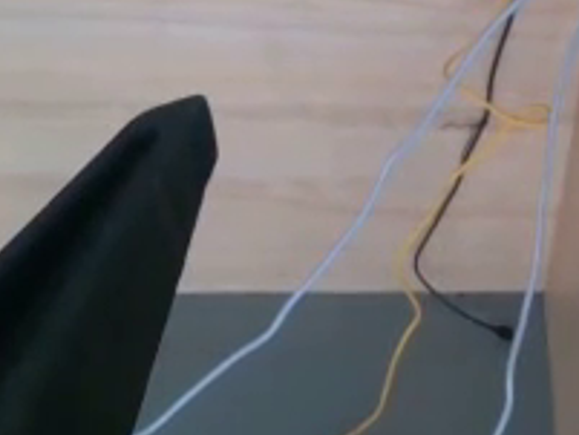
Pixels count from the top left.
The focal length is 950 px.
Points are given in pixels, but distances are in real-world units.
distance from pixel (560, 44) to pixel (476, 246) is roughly 32.3 cm
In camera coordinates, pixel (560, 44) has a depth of 87.2 cm.
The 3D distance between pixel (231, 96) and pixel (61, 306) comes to 91.8 cm.
